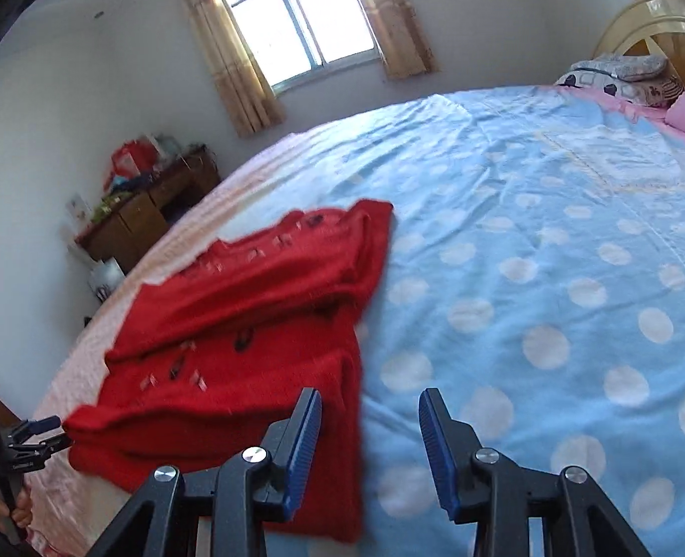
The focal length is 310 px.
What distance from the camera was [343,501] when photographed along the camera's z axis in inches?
5.01

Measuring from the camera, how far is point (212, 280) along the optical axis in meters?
0.348

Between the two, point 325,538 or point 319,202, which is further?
point 319,202

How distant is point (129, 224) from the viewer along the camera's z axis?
1526mm

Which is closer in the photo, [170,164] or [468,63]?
[468,63]

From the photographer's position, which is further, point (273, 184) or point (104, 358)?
point (273, 184)

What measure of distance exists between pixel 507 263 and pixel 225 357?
9.56 inches

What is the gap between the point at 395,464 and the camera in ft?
0.450

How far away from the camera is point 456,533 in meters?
0.101

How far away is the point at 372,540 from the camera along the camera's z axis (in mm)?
112

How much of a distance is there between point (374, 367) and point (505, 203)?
22.2 centimetres

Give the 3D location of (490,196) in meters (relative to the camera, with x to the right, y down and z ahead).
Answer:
(0.159, -0.095, 0.305)

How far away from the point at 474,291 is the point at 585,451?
0.440 feet

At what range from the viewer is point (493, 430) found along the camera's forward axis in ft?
0.424

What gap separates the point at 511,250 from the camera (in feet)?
0.739

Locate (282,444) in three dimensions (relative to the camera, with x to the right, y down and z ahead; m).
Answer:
(-0.018, 0.047, 0.079)

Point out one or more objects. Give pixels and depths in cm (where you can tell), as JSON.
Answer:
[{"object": "blue dotted sheet", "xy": [565, 272], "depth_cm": 18.4}, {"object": "headboard", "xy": [666, 26]}, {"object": "wooden desk", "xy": [150, 207], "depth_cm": 168.7}]

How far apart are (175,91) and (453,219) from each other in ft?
8.990
